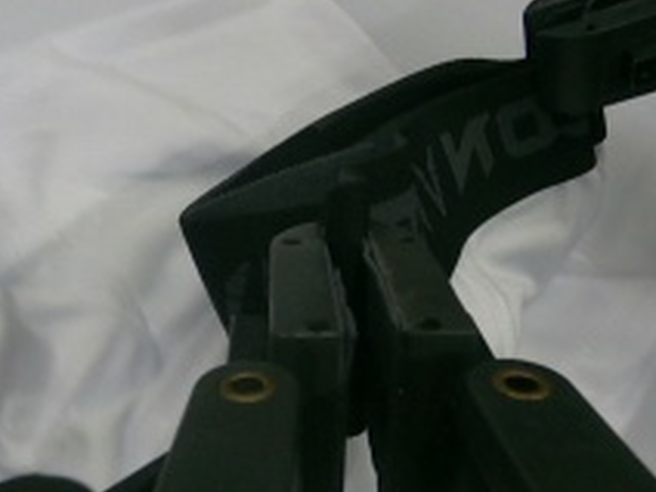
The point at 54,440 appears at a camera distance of 15 centimeters.
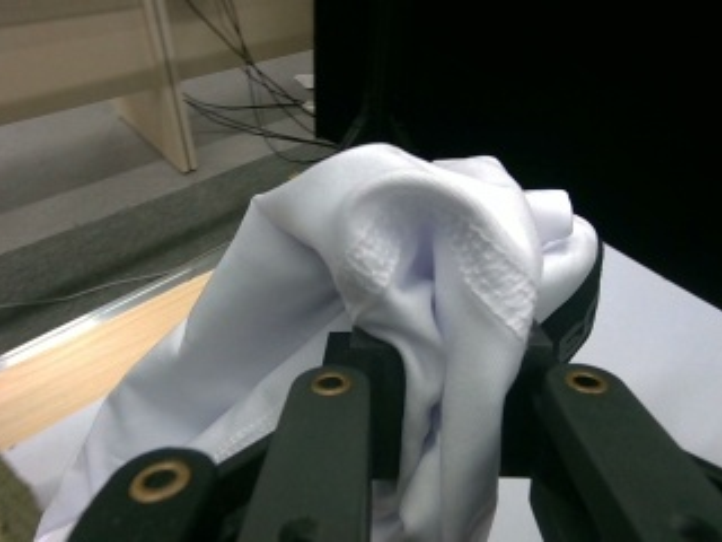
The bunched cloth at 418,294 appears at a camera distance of 8 centimeters.
